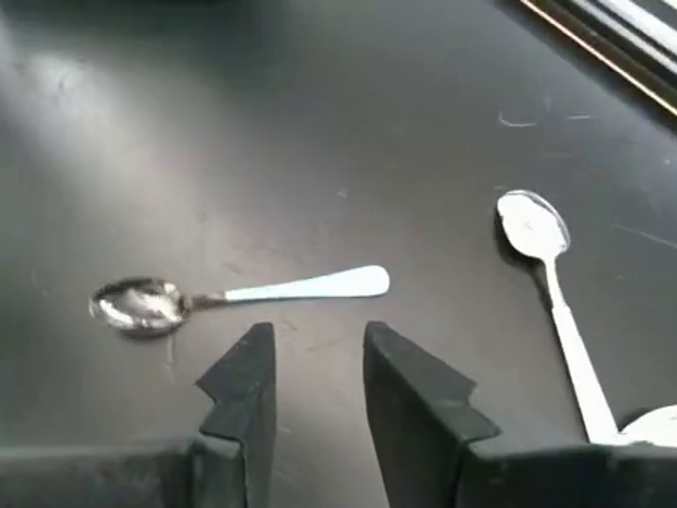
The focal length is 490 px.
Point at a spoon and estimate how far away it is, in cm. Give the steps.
Location: (536, 231)
Opposite edges: (519, 191), (618, 434)
Apparent span = sqrt((618 - 519)^2 + (434 - 191)^2) = 262 px
Actual span: about 14.9 cm
Distance from the camera = focal length * actual span / apparent span = 490 * 14.9 / 262 = 27.9 cm
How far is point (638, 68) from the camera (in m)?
0.336
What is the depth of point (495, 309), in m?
0.285
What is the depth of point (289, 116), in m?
0.331
